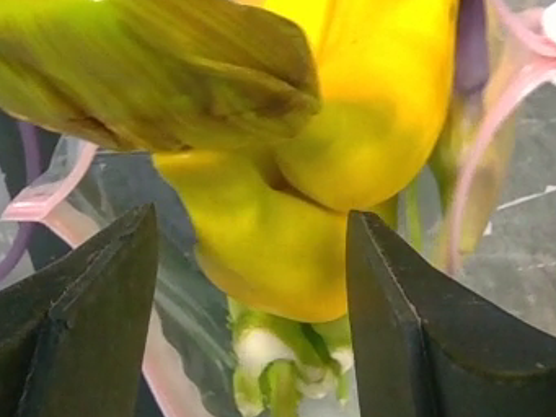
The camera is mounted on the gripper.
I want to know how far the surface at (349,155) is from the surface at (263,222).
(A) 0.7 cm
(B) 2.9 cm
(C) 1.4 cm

B

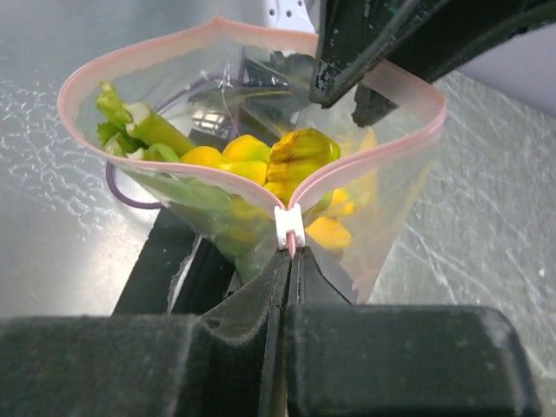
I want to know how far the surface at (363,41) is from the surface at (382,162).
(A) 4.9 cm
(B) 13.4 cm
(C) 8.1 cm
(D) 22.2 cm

A

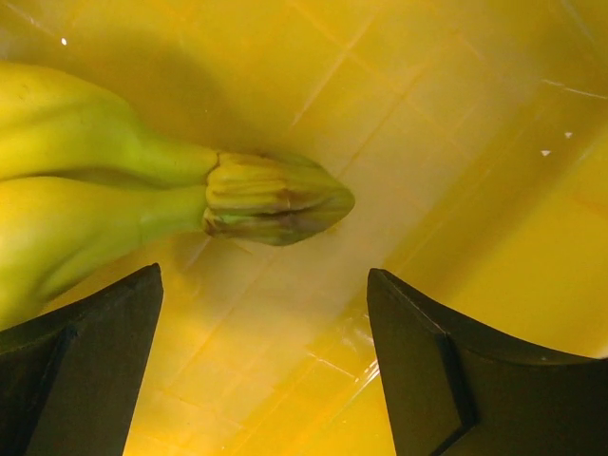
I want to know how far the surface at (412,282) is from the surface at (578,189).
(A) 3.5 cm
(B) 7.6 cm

B

